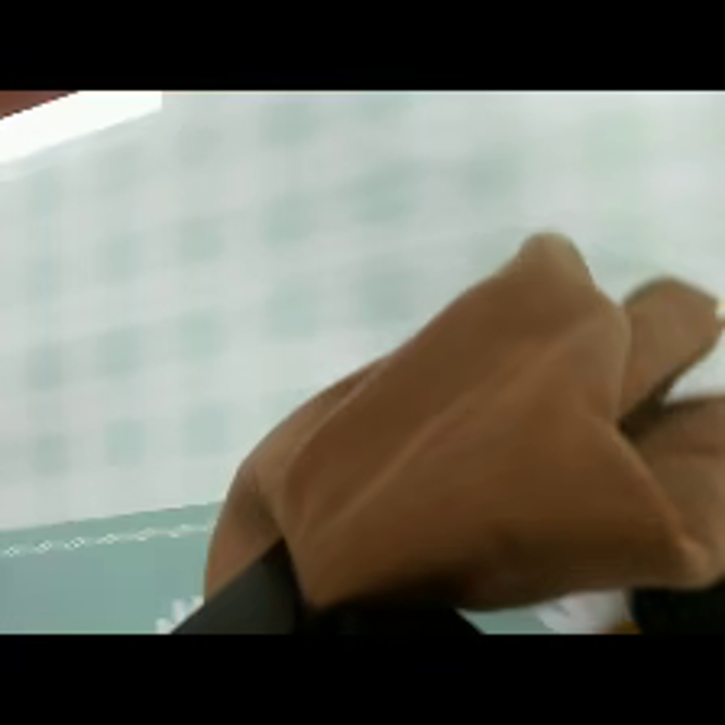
Operator: Please compare pixel [150, 208] and pixel [461, 160] and say which is nearer to the camera. Tell me briefly.
Robot: It looks like pixel [461, 160] is nearer.
Operator: Find the distance between pixel [231, 347] and the camera. (in inches) Tell me briefly.
Robot: Looks like 23.9 inches.
Operator: Which is the more faraway one, pixel [30, 493] or pixel [435, 224]? Tell me briefly.
Robot: Pixel [30, 493].
Operator: How big is the depth gap between pixel [237, 296] and pixel [603, 169], in inches? Tell me briefly.
Robot: It's 3.8 inches deeper.
